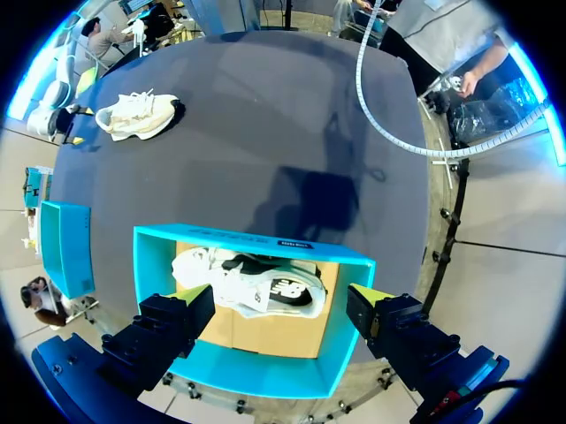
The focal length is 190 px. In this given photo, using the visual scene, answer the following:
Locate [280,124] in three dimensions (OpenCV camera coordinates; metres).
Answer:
(-0.002, -0.199, 0.375)

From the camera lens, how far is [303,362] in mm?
343

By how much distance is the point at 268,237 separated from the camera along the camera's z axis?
354 mm

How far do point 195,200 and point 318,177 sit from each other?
0.875ft

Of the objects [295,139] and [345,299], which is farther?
[295,139]

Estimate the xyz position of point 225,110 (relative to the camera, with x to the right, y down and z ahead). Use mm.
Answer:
(-131, -248, 376)

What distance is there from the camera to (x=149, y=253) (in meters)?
0.27

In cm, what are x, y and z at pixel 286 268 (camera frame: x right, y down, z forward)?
(0.7, 8.6, 29.8)

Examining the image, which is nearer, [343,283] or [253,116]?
[343,283]

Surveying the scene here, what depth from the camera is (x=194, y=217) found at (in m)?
0.37

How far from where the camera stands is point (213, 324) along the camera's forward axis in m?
0.36

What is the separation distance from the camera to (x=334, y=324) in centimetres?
32.1

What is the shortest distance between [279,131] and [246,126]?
0.07 meters

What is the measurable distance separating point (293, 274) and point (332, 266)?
0.12 m

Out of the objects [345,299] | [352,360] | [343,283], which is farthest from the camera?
[352,360]

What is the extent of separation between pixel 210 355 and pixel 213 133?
20.01 inches

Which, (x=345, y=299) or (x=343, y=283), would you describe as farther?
(x=343, y=283)

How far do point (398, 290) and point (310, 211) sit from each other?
0.30 metres

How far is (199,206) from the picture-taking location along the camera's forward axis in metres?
0.37

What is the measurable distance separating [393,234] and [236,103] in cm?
47.3

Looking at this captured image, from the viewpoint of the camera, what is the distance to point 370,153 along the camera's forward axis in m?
0.37

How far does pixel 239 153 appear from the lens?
374mm

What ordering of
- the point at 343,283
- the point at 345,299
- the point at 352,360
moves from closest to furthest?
the point at 345,299 < the point at 343,283 < the point at 352,360
